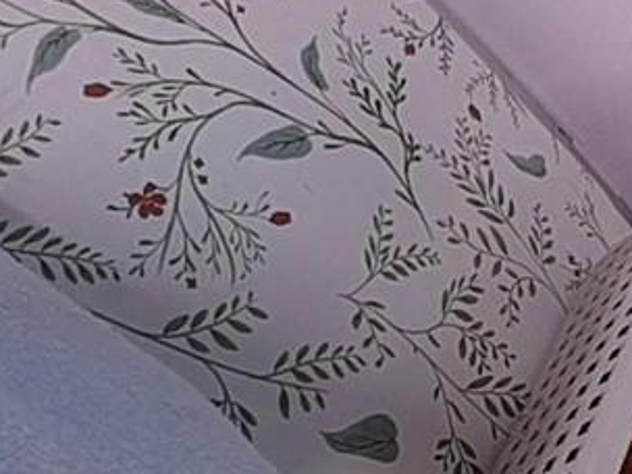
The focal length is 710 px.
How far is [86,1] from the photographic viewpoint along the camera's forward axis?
261mm

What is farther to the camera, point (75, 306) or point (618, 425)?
point (75, 306)

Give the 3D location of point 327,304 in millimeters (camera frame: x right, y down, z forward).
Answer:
(4, 25, 264)

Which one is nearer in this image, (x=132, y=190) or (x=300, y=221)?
(x=132, y=190)

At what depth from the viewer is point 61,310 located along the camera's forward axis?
20.7 cm

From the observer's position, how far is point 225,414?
0.760ft

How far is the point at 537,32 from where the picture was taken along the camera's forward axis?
1.155ft

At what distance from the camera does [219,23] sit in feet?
0.94

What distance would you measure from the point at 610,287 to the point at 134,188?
0.19 m

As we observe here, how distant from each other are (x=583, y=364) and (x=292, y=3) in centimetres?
19.6

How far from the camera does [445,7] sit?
0.35m

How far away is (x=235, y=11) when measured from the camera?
0.29 metres

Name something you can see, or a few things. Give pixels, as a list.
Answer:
- white basket (570, 466)

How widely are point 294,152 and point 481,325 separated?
10.7 centimetres

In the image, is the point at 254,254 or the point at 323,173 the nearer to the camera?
the point at 254,254

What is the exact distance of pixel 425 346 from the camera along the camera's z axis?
27.8 cm

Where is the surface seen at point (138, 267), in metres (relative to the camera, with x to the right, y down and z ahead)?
(-0.060, 0.009, 0.236)

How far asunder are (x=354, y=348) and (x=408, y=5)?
0.589 feet
